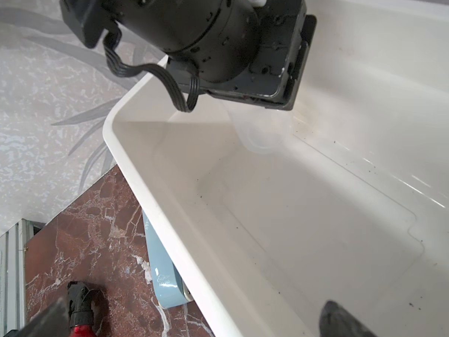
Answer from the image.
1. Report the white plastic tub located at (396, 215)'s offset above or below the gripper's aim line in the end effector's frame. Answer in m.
Down 0.073 m.
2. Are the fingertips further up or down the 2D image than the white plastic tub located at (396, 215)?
Down.
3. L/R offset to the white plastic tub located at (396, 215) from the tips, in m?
Right 0.221 m.
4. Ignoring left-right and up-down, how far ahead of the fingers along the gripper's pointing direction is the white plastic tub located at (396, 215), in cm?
15.2 cm.
